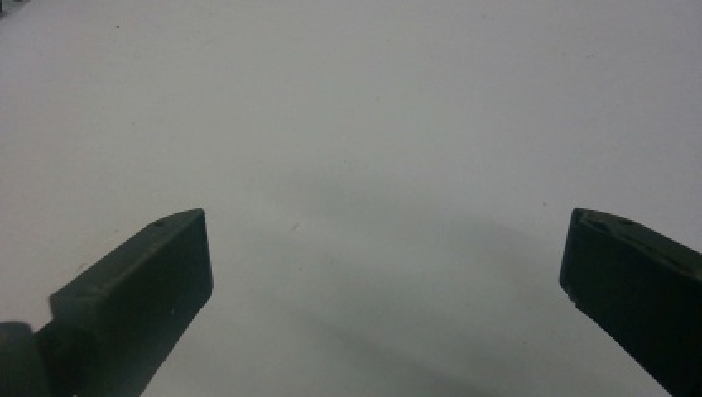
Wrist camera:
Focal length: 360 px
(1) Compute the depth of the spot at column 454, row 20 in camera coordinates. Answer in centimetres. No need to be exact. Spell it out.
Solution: twenty-one centimetres
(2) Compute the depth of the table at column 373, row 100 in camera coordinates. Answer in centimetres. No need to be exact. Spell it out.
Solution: eighteen centimetres
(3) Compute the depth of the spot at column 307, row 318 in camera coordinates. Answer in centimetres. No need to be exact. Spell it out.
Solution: thirteen centimetres
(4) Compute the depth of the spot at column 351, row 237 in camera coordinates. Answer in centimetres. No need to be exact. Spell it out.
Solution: fourteen centimetres
